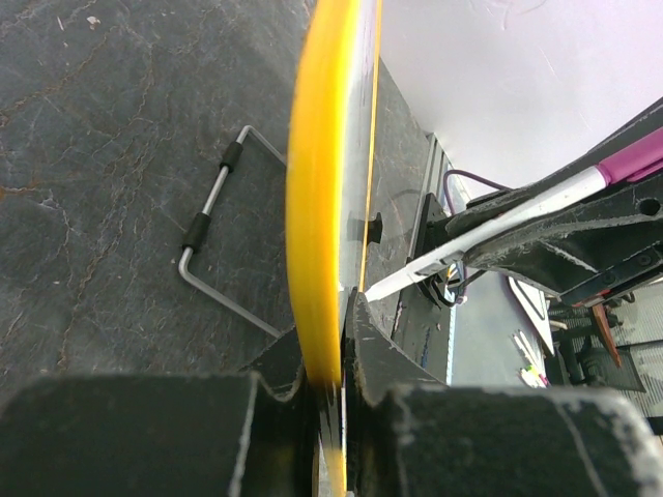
Order the spot at x=41, y=369 and the spot at x=434, y=414 by distance to the camera: which is closest?
=> spot at x=434, y=414
Give the depth of the spot at x=41, y=297 relative to the camera. Report lengths in centimeters.
=> 17.9
I'd like to know which is nearer the camera: the spot at x=391, y=45 or the spot at x=581, y=262.
=> spot at x=581, y=262
Checking: how far is the spot at x=486, y=357 from my camera right now? Report lengths in centimeters.
=> 63.9
What is the direct line distance between the spot at x=41, y=297 and the spot at x=486, y=357? Report lengths in centimeters.
=> 60.7
Estimate the true distance between the spot at x=202, y=222 and the spot at x=581, y=262. Report lengths in centimeters.
=> 21.9
Find the distance between the spot at x=202, y=222 and the camera. Report lengths in centimeters.
=> 26.2
